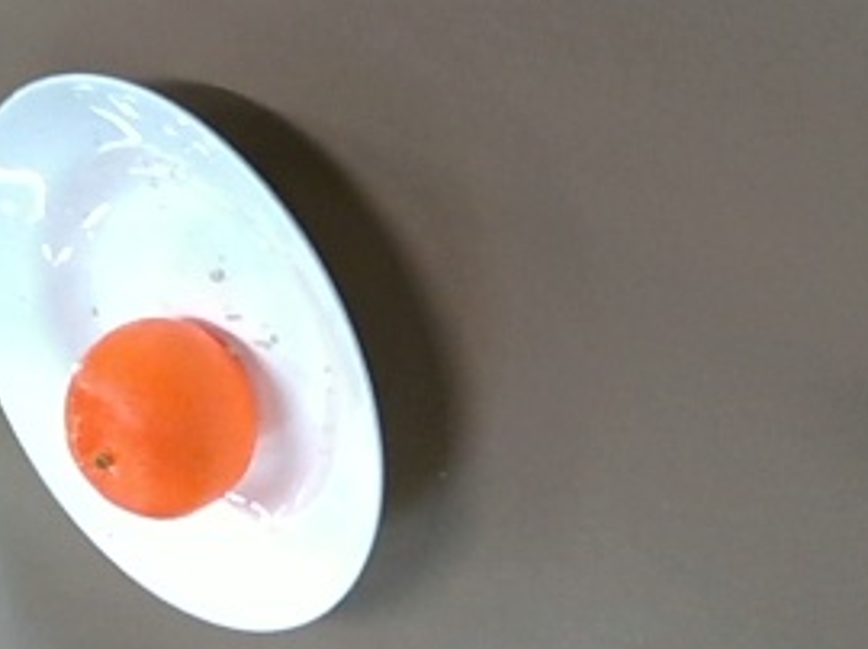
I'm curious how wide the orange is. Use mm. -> 72 mm.
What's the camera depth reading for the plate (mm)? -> 485 mm.
